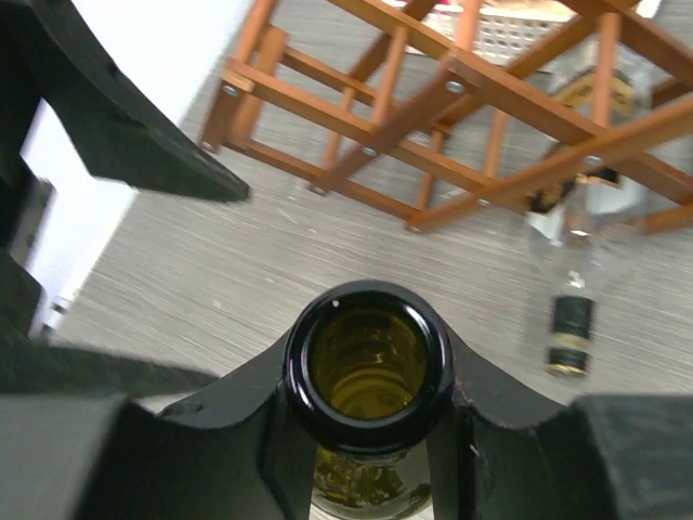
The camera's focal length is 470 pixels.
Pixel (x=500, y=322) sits forty-two centimetres from the camera.
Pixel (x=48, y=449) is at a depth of three centimetres.
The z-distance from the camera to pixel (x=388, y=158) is fifty-three centimetres.
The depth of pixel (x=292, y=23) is sixty-eight centimetres.
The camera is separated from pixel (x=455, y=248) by forty-six centimetres.
